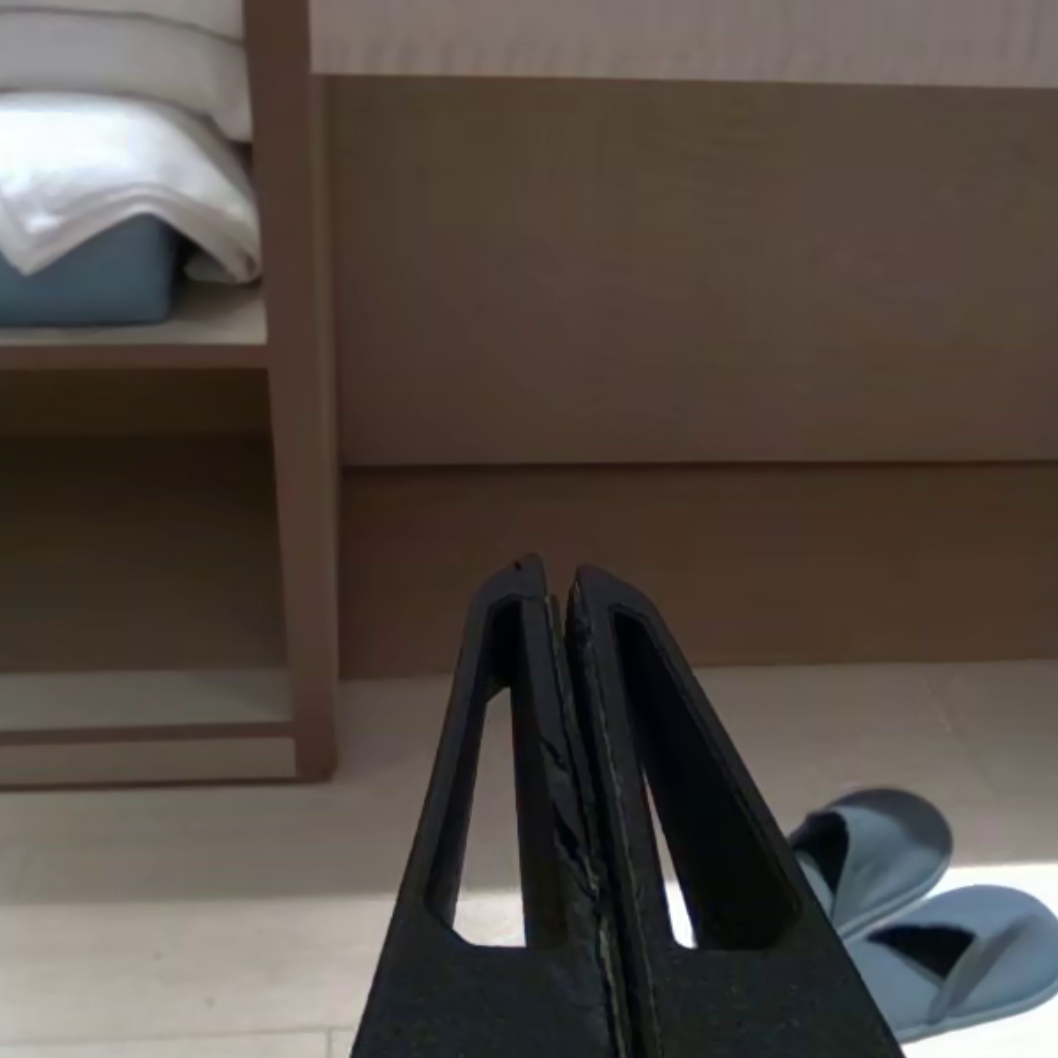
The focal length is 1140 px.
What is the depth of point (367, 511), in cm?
133.6
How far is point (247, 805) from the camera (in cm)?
101.3
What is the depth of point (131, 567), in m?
1.134
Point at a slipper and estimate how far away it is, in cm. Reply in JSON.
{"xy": [970, 956], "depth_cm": 86.4}
